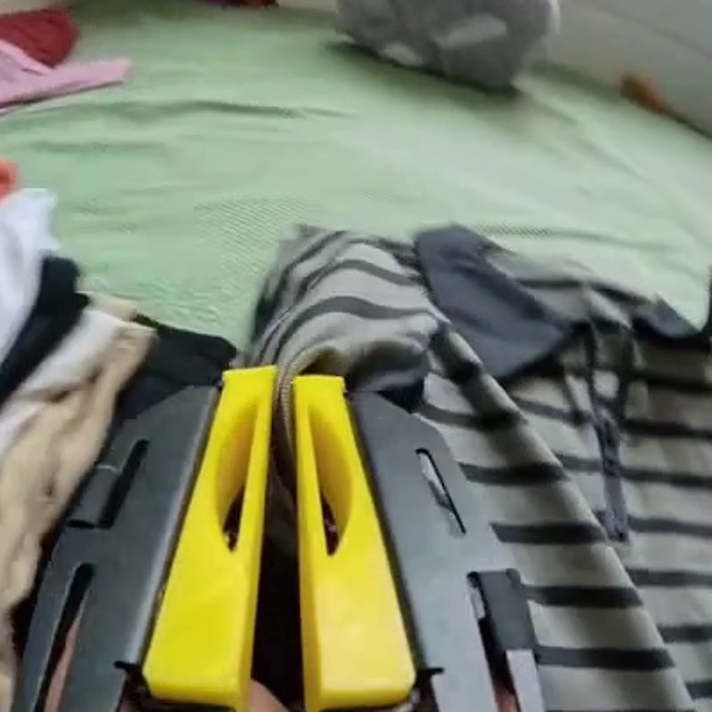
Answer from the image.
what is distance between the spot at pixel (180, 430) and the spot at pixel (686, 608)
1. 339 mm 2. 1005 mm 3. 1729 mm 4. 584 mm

1

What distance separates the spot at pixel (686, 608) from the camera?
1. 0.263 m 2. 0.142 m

1

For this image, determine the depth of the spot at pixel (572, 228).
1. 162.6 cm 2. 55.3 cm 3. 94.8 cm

2

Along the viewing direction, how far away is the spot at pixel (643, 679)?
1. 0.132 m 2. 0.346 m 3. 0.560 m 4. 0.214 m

4

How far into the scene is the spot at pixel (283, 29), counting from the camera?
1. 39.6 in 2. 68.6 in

1

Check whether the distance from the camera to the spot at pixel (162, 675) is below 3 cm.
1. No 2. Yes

1

